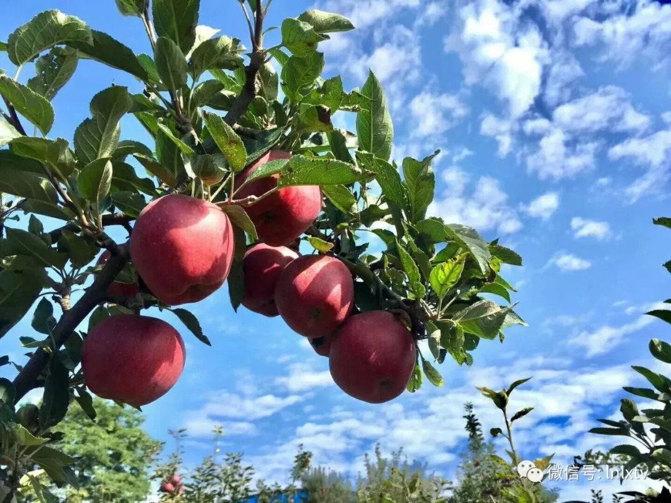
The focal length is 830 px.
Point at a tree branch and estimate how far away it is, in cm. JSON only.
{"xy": [71, 321], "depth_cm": 64.1}
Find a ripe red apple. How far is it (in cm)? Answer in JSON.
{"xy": [182, 248], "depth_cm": 58.5}
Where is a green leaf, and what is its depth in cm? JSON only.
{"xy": [375, 120], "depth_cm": 72.0}
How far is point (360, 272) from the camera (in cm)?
73.7
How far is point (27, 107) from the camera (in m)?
0.569
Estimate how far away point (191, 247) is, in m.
0.585
